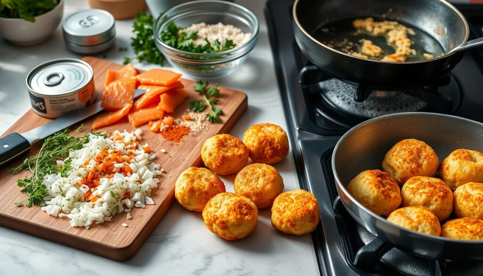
Question: Estimate the physical length of the metal tin lid at column 59, row 77 from the picture.
Answer: 8.7 centimetres.

Question: Let's figure out how wide the minced onion pile is.
Answer: Something like 14.3 centimetres.

Question: How wide does the hand have to open to take the canned salmon tin at column 60, row 87?
Answer: Approximately 8.4 centimetres.

Question: Please, the length of the golden fried croquette at column 410, row 160?
Answer: That's around 6.3 centimetres.

